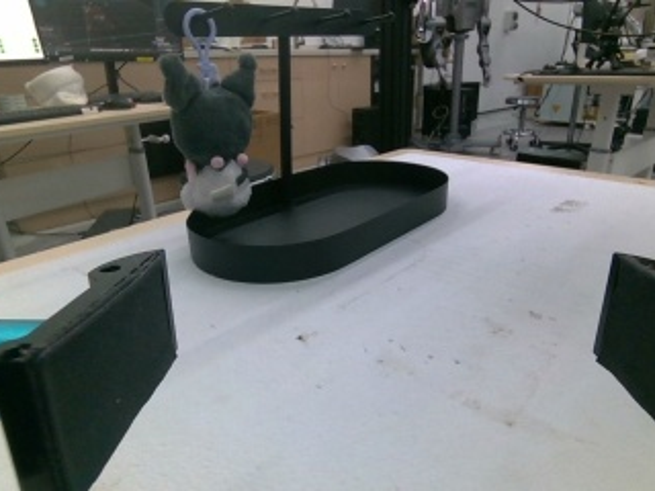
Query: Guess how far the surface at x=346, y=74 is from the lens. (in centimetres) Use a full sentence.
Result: The surface at x=346, y=74 is at a depth of 336.8 cm.
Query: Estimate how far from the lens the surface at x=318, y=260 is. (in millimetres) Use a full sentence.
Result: Relative to the camera, the surface at x=318, y=260 sits at a depth of 328 mm.
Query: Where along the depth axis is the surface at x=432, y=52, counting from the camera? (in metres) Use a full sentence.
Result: The distance between the lens and the surface at x=432, y=52 is 3.373 m.
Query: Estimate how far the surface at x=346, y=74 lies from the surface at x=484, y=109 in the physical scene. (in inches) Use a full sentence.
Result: The vector from the surface at x=484, y=109 to the surface at x=346, y=74 has a length of 56.5 in.
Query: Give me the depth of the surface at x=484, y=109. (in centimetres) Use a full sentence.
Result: Looking through the camera, the surface at x=484, y=109 is about 401.0 cm away.
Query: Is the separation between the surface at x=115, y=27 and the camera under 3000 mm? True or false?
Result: true
